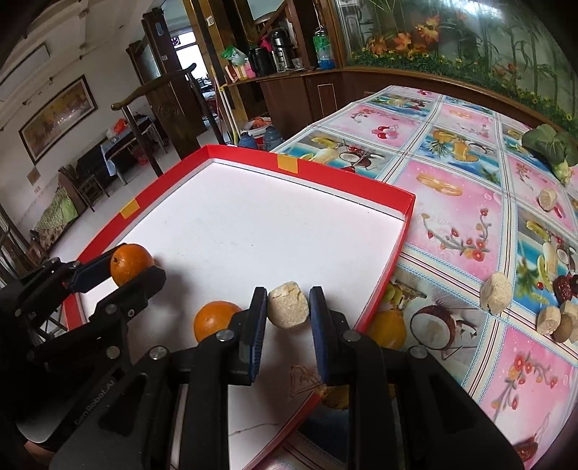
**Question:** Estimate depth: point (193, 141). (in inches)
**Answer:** 37.4 in, roughly.

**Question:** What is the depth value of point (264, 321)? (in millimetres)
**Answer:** 100 mm or so.

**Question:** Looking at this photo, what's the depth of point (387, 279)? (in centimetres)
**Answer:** It's about 11.0 cm away.

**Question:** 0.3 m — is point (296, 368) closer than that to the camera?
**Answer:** yes

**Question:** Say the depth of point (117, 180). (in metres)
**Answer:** 3.023 m.

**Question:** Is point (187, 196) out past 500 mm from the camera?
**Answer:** no

